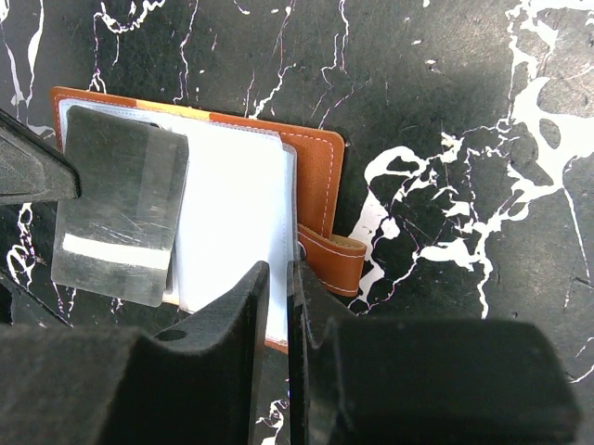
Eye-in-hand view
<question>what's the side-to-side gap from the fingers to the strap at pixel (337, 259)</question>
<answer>23 millimeters right</answer>
